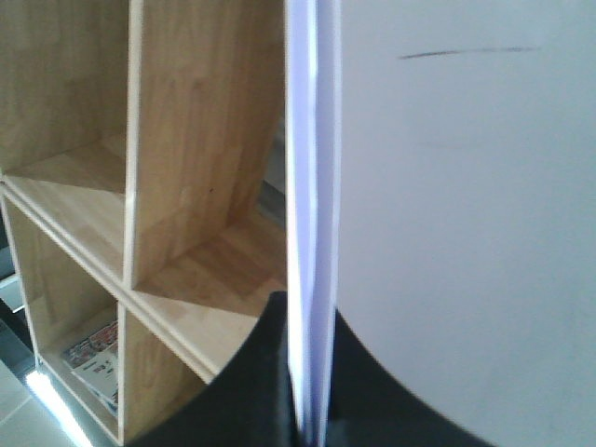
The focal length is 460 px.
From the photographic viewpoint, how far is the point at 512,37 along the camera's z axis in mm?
282

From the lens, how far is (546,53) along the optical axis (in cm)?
27.5

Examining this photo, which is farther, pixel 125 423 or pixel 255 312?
pixel 125 423

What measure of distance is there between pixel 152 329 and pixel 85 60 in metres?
0.466

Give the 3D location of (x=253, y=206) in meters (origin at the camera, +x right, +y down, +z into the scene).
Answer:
(-0.080, -0.002, 0.854)

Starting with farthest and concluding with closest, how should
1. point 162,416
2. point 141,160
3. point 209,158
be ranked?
point 162,416 > point 209,158 > point 141,160

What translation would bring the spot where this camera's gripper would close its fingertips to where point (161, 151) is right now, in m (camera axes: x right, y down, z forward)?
(-0.163, -0.098, 0.439)

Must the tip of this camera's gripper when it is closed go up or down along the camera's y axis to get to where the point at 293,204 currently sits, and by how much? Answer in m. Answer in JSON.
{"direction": "up", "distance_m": 0.031}

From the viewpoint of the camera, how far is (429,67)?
12.35 inches

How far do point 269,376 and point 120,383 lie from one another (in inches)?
35.16

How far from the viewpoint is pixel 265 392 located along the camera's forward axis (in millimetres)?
73

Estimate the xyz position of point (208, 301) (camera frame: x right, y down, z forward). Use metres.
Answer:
(-0.134, 0.141, 0.697)

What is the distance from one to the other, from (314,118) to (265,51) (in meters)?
0.571

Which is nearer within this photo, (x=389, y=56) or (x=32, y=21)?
(x=389, y=56)

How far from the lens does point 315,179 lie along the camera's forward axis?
0.279 ft

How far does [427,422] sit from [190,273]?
2.261 ft

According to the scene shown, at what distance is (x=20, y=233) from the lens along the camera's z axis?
88.8 cm

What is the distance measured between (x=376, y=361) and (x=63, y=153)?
89.5cm

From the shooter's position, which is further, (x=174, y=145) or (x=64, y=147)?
(x=64, y=147)

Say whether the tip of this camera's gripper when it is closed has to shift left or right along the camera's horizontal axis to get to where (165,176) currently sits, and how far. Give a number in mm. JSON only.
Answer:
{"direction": "left", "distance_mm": 168}

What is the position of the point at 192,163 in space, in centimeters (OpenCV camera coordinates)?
(-14.1, -6.0, 62.5)

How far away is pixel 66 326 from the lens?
114.1 centimetres

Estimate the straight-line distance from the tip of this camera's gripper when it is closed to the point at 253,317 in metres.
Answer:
0.595

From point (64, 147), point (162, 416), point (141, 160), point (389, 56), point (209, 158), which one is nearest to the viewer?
point (389, 56)

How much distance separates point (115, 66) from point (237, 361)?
2.857 feet

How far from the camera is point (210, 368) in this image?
63.0cm

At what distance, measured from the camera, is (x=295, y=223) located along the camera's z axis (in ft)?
0.291
